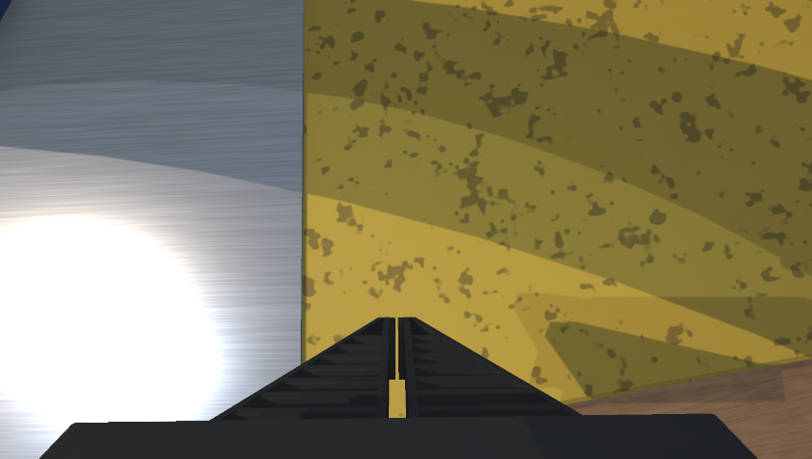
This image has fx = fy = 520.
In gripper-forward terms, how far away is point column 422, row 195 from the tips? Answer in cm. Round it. Looks like 8 centimeters.
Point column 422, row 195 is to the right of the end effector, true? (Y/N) Y
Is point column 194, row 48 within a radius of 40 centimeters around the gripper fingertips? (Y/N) Y
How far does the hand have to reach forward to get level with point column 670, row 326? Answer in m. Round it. That'd be 0.05 meters.
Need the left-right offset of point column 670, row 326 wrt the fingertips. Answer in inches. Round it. That's 4 inches to the right.
